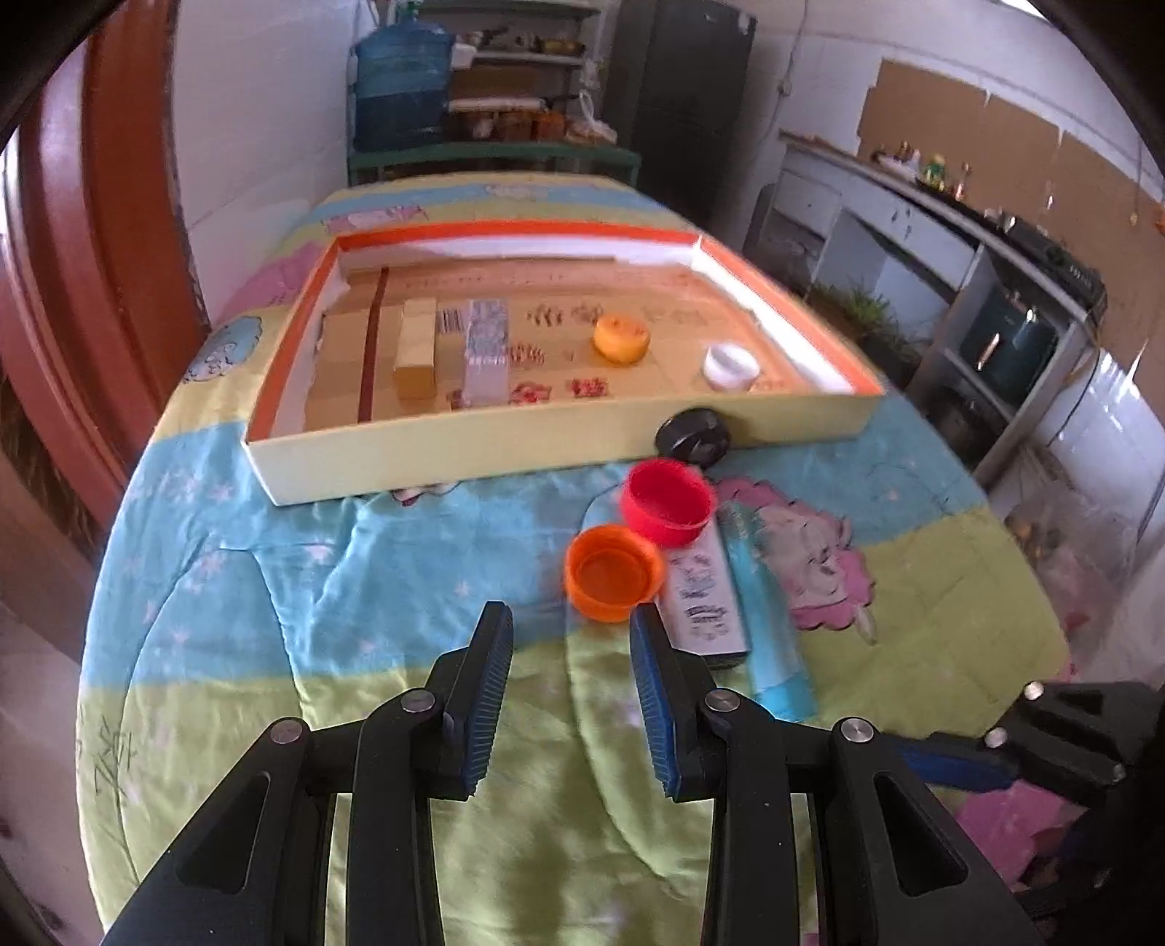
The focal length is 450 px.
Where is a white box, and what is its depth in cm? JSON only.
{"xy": [705, 597], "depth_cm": 13.4}
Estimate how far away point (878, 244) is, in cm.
111.8
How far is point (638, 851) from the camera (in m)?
0.091
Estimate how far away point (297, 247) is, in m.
0.326
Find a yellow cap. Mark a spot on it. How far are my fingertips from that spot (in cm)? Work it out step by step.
Where the fingertips would meet: at (573, 615), depth ≈ 13.1 cm
Yellow cap: at (621, 337), depth ≈ 21.9 cm
Forward = object depth - fingertip depth = 21.9 - 13.1 = 8.8 cm
Right of the fingertips ≈ 2.4 cm
Down from the fingertips ≈ -11.7 cm
Distance = √(forward² + right² + down²) = √(8.8² + 2.4² + (-11.7)²) = 14.8 cm
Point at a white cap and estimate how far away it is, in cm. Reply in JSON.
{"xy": [730, 366], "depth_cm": 22.6}
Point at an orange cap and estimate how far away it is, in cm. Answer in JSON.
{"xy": [614, 573], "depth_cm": 14.1}
